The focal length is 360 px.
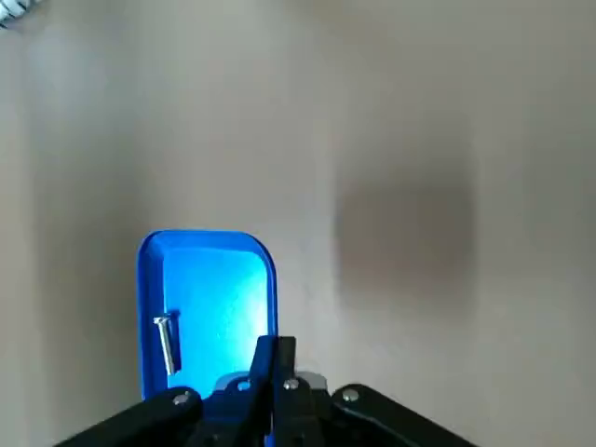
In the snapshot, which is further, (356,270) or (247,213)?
(247,213)

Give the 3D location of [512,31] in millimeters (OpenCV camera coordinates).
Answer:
(118, -108, 199)

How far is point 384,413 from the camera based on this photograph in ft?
0.308

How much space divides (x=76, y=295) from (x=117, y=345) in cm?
10.1

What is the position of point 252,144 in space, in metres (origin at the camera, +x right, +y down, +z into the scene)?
(-0.038, -0.067, 0.299)

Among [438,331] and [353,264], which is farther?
[353,264]

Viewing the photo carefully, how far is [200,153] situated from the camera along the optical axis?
1.086 ft

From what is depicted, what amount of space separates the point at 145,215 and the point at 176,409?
315mm

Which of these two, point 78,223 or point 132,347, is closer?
point 132,347

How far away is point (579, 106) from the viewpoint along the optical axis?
0.608 ft

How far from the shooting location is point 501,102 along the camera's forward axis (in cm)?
20.3

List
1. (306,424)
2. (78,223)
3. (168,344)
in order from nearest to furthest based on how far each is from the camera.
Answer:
1. (306,424)
2. (168,344)
3. (78,223)

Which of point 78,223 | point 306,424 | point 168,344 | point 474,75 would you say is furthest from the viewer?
point 78,223

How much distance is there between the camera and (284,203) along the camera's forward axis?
0.285 meters

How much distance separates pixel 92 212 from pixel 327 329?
0.329 meters

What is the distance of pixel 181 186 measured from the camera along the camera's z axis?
347 millimetres

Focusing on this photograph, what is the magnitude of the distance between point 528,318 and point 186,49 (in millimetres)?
345

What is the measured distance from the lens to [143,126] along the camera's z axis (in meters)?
0.374

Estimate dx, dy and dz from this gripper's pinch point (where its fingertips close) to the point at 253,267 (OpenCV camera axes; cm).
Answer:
(-1.3, -3.4, 1.6)

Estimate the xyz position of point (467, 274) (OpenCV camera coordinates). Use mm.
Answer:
(102, 30, 218)

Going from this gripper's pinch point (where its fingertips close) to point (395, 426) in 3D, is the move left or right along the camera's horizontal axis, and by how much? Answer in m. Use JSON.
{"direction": "right", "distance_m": 0.032}

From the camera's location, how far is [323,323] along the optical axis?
10.71 inches

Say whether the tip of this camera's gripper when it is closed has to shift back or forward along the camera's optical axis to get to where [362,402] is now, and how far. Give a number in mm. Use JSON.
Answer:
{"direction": "back", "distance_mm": 58}

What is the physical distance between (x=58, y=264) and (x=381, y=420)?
20.61 inches

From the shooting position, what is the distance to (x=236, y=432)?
8.2 centimetres

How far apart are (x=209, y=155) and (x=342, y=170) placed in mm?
133

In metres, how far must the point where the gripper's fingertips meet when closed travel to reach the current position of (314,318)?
0.124
